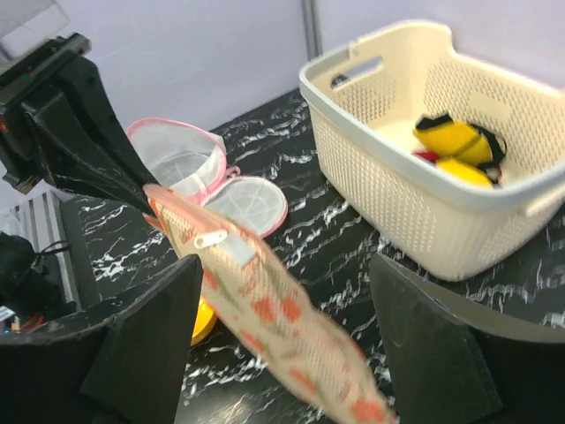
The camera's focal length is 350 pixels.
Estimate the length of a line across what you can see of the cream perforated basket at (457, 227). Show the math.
Real size ≈ 39.9 cm
Edges: (333, 52), (546, 222)
Size in the image = √((546 - 333)² + (222 - 52)²) = 273 px
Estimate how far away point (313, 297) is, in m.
0.498
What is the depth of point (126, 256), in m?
0.608
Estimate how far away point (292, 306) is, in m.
0.244
